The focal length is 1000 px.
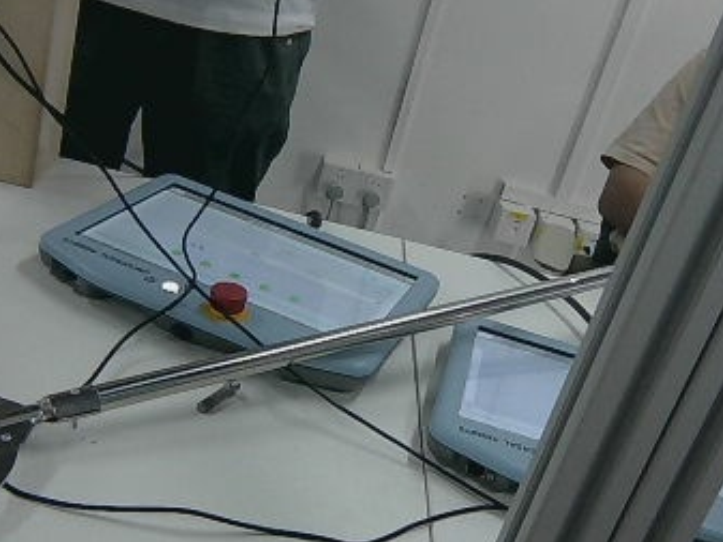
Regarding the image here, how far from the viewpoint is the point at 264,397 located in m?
0.759

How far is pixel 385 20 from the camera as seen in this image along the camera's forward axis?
7.259 feet

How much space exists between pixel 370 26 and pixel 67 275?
4.943 feet

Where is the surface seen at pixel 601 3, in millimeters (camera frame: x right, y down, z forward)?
(538, -601, 2212)

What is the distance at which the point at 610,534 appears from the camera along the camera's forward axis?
0.356 m

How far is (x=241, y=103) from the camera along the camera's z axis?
1.351 m

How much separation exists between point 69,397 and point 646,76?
1917 millimetres

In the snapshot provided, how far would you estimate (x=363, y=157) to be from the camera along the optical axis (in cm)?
234.3

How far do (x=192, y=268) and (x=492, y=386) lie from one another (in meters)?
0.269

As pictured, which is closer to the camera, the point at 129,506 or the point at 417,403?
the point at 129,506

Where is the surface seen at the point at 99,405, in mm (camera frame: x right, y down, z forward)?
(-169, 88, 657)

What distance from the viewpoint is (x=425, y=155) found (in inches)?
92.52

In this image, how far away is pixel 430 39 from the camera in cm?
222.5

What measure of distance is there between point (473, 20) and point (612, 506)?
1.983 meters

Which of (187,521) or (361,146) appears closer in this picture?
(187,521)

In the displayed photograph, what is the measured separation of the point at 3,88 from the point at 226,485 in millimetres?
466

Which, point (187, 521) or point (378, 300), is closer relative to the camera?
point (187, 521)

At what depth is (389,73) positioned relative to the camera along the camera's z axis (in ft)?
7.425

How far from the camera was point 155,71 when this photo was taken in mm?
1324

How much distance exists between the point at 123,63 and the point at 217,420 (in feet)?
2.407

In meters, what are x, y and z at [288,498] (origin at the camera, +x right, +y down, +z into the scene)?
(-0.048, 0.151, 0.663)

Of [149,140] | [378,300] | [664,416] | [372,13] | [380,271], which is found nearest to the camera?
[664,416]

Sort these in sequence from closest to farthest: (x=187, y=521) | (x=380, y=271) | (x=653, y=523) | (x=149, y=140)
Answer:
(x=653, y=523) < (x=187, y=521) < (x=380, y=271) < (x=149, y=140)
